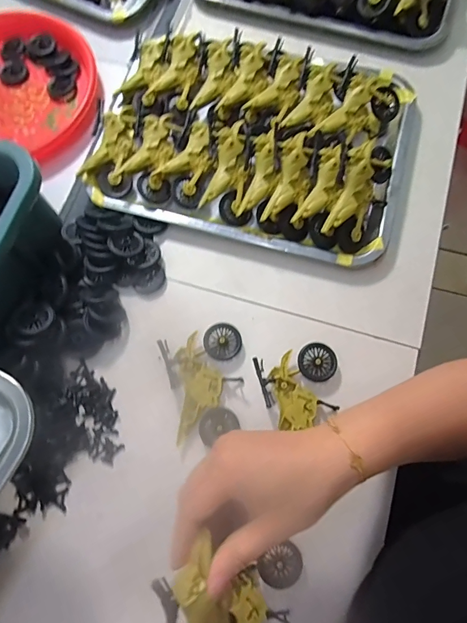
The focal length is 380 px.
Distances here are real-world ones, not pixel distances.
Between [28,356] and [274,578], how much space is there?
0.979 ft

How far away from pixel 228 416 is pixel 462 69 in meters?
0.512

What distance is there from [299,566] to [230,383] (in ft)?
0.548

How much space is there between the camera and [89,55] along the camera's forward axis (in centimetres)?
48.1

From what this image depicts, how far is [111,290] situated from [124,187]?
0.398ft

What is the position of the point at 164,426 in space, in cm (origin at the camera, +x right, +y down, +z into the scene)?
(-6.7, 11.3, 37.2)

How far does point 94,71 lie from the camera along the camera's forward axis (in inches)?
18.74

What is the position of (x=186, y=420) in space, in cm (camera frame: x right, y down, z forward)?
(-4.6, 10.6, 36.6)

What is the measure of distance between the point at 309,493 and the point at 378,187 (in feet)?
1.096

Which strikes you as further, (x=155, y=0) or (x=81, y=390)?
(x=155, y=0)

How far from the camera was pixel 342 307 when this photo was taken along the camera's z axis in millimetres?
413

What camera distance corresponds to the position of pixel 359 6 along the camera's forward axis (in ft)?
1.533

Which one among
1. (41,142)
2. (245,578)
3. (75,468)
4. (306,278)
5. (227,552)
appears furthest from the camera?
(41,142)

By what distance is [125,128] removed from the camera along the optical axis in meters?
0.436

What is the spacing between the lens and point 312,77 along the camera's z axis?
43.1 centimetres

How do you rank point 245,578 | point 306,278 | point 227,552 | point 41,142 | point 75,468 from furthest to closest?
point 41,142 → point 306,278 → point 75,468 → point 245,578 → point 227,552

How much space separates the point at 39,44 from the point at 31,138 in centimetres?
13.0

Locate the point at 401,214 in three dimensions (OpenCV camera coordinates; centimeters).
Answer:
(18.5, -10.7, 41.9)

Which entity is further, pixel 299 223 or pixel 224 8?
pixel 224 8

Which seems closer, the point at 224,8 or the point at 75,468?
the point at 75,468

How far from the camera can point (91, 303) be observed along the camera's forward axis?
0.384m

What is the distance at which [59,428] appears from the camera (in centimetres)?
36.4

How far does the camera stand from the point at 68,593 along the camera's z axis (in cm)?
34.3
